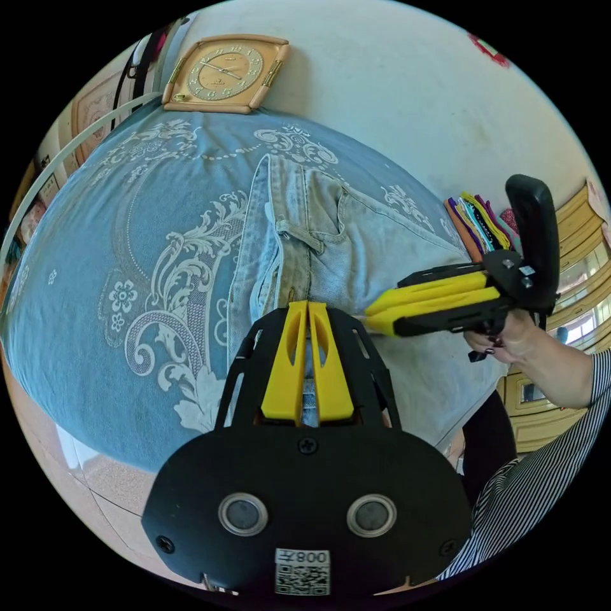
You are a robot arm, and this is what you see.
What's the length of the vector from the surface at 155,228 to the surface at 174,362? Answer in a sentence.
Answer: As the crow flies, the surface at 155,228 to the surface at 174,362 is 8.0in.
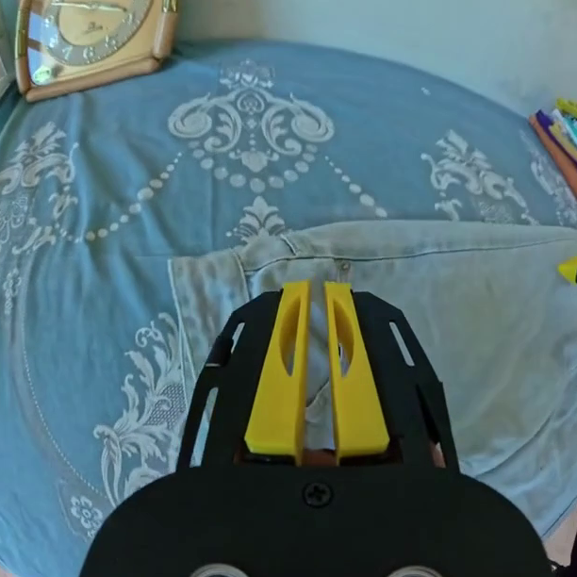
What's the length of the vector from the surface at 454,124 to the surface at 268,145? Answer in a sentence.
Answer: As the crow flies, the surface at 454,124 to the surface at 268,145 is 18.4in.
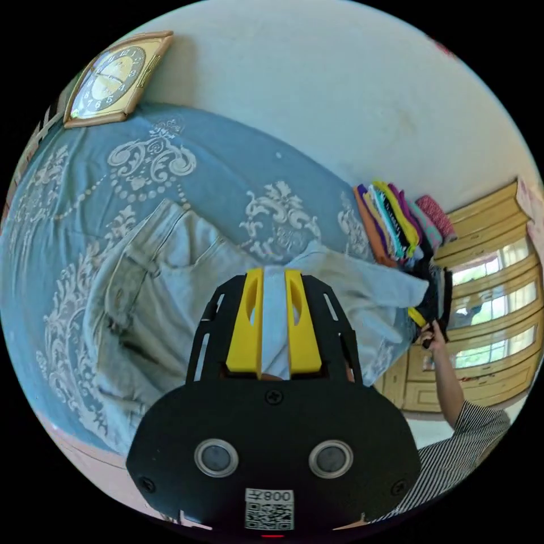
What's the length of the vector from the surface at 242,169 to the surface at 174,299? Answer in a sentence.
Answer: As the crow flies, the surface at 242,169 to the surface at 174,299 is 16.9in.
